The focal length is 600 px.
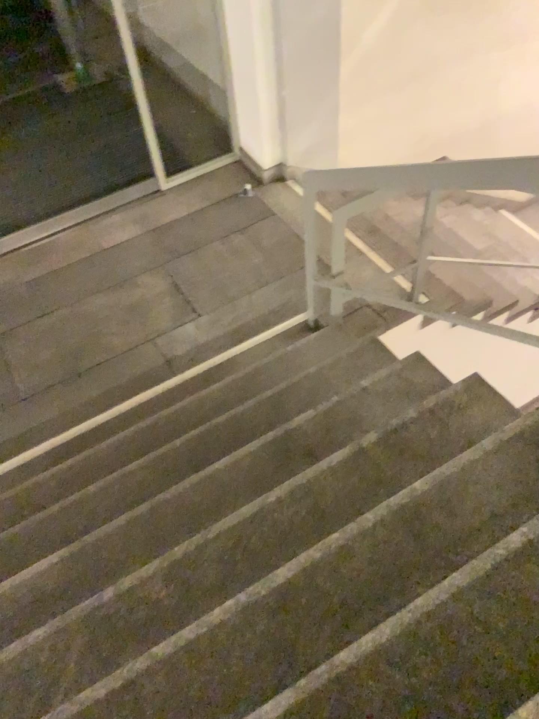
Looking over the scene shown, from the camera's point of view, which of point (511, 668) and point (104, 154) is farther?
point (104, 154)

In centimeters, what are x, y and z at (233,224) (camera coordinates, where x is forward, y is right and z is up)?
(414, -24, 88)

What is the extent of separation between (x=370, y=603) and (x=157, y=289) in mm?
2660

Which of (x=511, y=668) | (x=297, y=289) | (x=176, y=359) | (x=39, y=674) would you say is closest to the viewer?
(x=511, y=668)

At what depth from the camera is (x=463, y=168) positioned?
5.51ft

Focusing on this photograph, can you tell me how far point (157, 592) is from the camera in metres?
1.79

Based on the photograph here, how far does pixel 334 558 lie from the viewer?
1618mm

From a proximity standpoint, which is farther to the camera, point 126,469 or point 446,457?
point 126,469

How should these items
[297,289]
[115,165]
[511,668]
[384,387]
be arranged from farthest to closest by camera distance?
1. [115,165]
2. [297,289]
3. [384,387]
4. [511,668]

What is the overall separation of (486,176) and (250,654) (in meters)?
1.36

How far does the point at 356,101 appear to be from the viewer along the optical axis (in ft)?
14.0

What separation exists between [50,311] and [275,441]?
2.04 m

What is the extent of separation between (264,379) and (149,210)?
2026 mm

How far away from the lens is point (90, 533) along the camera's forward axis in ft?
7.12

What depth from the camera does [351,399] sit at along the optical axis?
2447 mm

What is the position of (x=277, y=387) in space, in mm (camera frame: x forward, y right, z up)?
(2729, 44, -163)

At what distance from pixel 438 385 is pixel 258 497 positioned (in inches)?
32.4

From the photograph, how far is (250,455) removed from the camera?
7.60 ft

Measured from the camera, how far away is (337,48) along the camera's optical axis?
383 cm

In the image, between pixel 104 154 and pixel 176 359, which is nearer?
pixel 176 359

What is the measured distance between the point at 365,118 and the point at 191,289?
191 cm

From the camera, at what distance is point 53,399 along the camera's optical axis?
3.26 m

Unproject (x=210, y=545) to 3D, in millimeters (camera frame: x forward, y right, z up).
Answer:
(1886, -182, -609)
